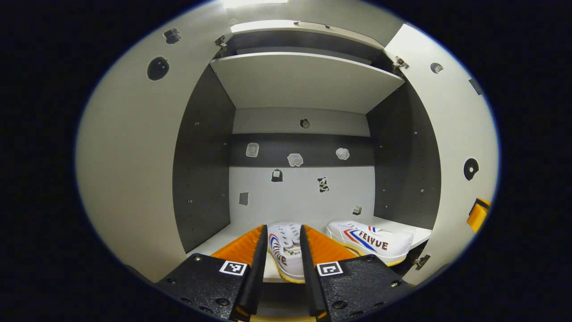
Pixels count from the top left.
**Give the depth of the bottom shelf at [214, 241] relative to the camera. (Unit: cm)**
24.0 cm

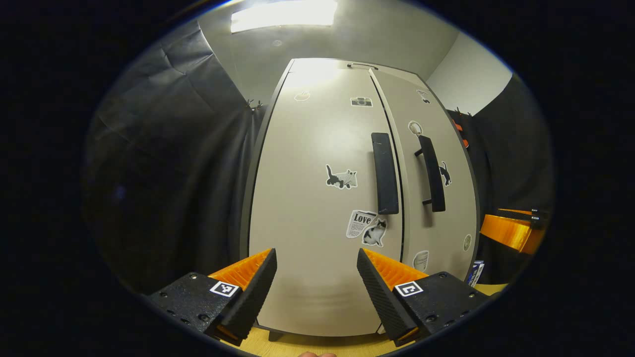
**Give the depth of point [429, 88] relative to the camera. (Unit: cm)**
35.4 cm

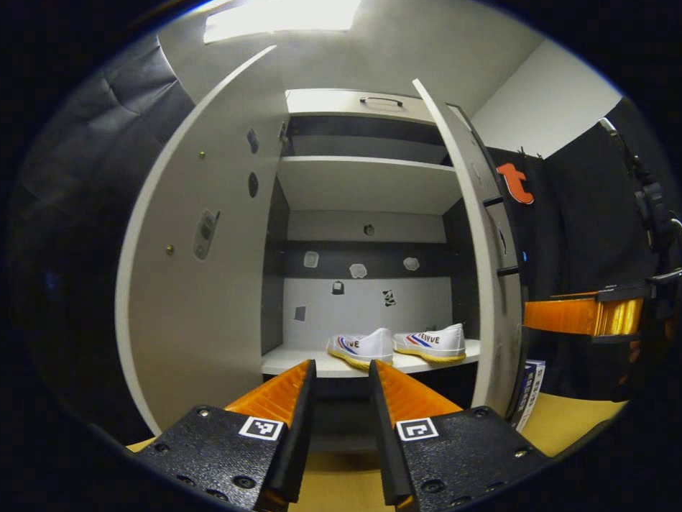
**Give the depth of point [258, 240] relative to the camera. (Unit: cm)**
33.0 cm

